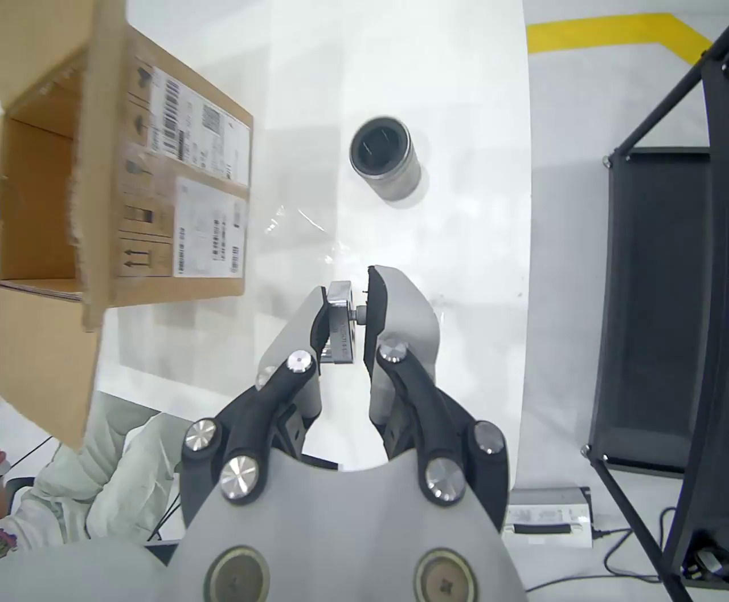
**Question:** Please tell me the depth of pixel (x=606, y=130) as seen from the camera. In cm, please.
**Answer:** 67.2

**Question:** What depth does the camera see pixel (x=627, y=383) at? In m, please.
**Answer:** 0.618

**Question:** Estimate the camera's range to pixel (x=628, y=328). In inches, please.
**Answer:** 24.4

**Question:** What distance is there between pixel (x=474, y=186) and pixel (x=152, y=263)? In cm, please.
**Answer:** 31.8

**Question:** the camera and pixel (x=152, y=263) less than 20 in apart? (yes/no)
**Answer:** yes

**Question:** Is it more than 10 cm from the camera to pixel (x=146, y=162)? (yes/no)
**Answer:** yes

